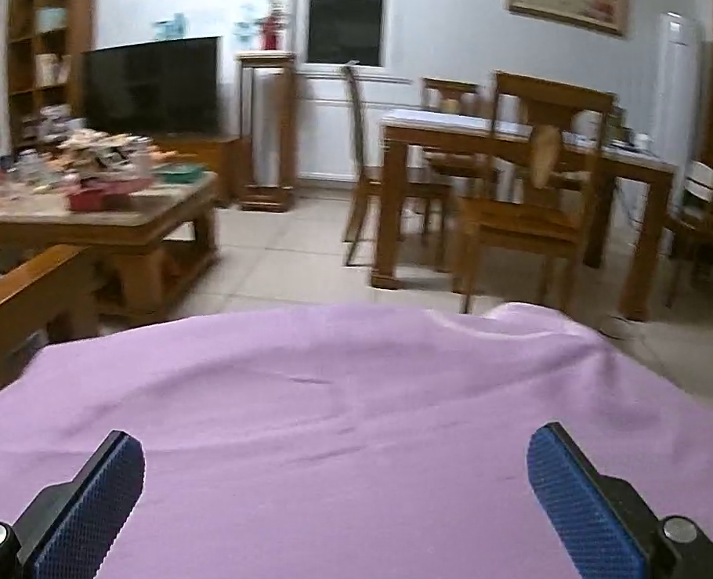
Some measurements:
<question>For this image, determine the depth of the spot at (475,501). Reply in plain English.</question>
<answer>Along the camera's viewing axis, the spot at (475,501) is 22.7 centimetres out.</answer>
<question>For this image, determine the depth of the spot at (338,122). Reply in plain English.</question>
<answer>Along the camera's viewing axis, the spot at (338,122) is 350.0 centimetres out.</answer>
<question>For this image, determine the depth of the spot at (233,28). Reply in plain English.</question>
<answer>Along the camera's viewing axis, the spot at (233,28) is 327.5 centimetres out.</answer>
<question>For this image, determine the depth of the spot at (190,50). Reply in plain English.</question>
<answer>Along the camera's viewing axis, the spot at (190,50) is 303.1 centimetres out.</answer>
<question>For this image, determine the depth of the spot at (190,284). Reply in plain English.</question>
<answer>Along the camera's viewing axis, the spot at (190,284) is 214.1 centimetres out.</answer>
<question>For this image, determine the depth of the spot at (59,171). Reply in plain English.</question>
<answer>Along the camera's viewing axis, the spot at (59,171) is 199.7 centimetres out.</answer>
